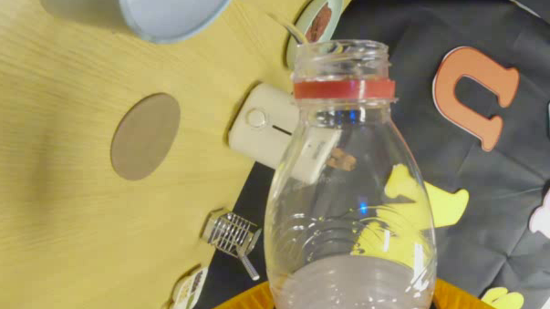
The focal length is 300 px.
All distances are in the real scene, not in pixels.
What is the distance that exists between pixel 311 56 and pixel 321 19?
52.8 cm

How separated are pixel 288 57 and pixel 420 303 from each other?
56.4 centimetres

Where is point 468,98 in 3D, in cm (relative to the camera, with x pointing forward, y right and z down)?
(76.3, 58.0, -20.5)

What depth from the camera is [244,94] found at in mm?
503

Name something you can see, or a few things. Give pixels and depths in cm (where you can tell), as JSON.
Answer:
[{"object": "wooden table", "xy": [26, 204]}, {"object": "round coaster", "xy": [146, 136], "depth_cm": 31.9}, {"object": "little wire clip", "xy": [233, 233]}, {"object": "bottle", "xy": [350, 222], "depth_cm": 8.4}, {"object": "small dish", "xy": [319, 17], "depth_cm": 52.9}]

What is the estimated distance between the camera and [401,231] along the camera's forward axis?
0.08 m

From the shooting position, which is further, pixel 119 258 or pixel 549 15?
pixel 549 15

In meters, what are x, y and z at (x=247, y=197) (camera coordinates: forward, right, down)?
(0.803, -0.077, 0.131)

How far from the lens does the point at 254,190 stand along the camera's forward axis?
80.1 centimetres

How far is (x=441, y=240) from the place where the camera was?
78.2 cm

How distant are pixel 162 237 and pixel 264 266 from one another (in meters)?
0.45

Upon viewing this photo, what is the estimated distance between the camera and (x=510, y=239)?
30.20 inches

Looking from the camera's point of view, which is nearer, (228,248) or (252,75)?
(252,75)

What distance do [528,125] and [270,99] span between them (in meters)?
0.91

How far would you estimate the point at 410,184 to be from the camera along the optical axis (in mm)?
85

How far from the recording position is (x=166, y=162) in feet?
1.26

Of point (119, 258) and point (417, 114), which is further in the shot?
point (417, 114)

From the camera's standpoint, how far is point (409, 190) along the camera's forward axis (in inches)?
3.34
